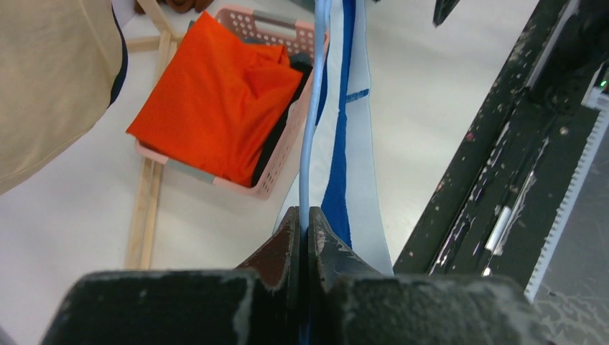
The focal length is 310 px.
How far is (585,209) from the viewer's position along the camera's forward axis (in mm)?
439

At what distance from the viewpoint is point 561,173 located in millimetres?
458

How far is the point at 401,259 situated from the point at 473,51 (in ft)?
1.283

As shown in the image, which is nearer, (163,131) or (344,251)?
(344,251)

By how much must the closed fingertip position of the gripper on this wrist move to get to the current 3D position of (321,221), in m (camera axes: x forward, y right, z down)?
(-0.031, 0.007, 0.000)

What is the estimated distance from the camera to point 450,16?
57.9cm

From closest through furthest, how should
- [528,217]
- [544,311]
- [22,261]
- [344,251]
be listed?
[344,251] < [544,311] < [528,217] < [22,261]

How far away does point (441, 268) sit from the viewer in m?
0.434

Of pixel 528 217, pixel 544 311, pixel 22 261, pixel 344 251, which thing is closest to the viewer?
pixel 344 251

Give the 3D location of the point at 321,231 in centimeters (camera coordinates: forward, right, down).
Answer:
(10.8, 0.4, 2.0)

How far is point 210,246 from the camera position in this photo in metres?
0.476

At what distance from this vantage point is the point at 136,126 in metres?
0.452

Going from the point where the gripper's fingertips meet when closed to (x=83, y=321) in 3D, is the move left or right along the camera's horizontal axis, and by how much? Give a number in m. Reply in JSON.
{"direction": "left", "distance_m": 0.020}

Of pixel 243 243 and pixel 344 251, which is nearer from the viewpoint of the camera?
pixel 344 251

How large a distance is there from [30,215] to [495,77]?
2.724ft

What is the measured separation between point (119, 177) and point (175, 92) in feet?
0.655

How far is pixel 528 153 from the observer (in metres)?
0.475

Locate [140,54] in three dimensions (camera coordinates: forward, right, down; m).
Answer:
(0.620, -0.341, -0.239)

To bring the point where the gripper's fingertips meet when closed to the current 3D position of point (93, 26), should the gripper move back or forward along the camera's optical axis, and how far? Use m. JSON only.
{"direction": "forward", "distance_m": 0.088}

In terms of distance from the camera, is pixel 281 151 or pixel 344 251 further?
pixel 281 151

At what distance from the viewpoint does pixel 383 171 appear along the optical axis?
19.33 inches

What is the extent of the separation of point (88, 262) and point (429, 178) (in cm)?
55.3

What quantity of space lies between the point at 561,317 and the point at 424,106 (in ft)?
1.148

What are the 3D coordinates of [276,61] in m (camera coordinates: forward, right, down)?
(0.497, -0.052, -0.179)

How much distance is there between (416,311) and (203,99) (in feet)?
1.510

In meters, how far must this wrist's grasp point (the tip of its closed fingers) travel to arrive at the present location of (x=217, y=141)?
0.325

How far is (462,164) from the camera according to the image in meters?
0.490
